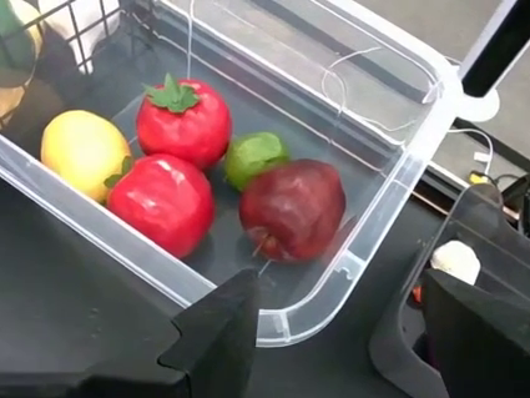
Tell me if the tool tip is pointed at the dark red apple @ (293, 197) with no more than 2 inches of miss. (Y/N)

Y

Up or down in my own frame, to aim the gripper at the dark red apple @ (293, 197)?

down

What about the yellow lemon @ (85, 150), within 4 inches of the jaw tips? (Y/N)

N

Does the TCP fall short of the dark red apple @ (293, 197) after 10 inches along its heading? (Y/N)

N

